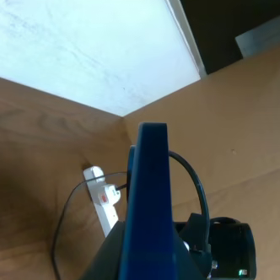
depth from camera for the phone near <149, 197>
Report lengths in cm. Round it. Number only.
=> 8
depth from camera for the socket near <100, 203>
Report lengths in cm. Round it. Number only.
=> 68
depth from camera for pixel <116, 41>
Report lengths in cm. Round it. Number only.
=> 59
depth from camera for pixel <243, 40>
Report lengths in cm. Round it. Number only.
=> 95
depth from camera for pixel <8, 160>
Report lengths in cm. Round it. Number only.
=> 49
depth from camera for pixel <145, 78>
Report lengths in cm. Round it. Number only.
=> 84
